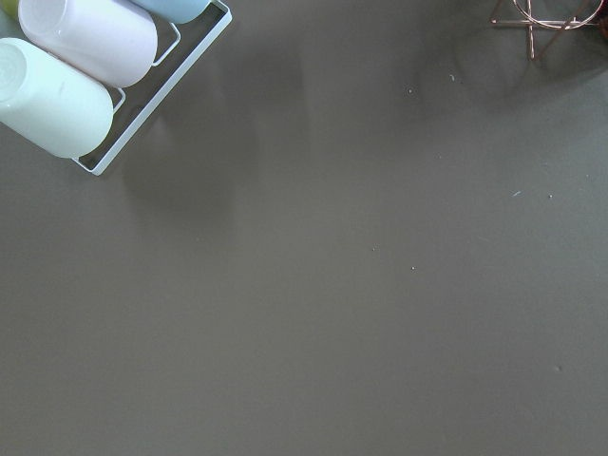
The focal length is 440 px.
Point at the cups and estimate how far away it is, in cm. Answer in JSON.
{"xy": [57, 95], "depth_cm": 32.8}
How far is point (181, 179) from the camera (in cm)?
46.0
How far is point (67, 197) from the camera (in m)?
0.46
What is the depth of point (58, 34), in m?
0.32
